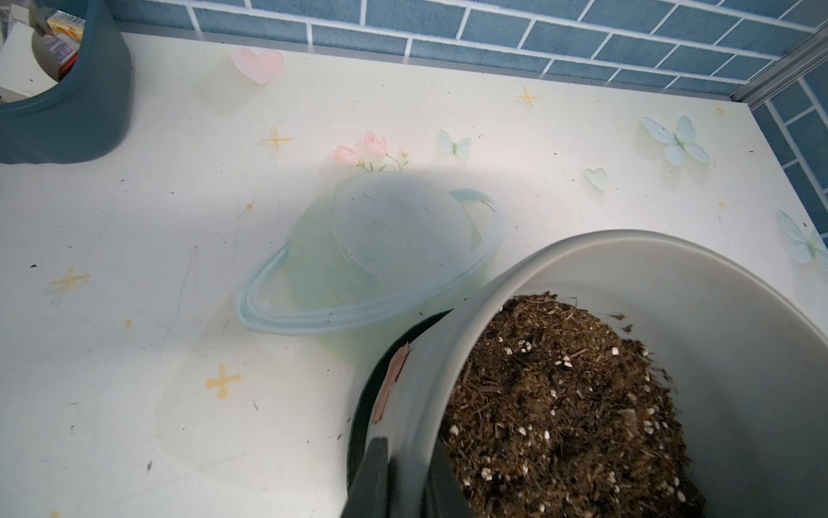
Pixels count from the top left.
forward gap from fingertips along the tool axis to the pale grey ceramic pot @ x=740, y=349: 0.043 metres
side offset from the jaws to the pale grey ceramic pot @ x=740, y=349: 0.155 metres right
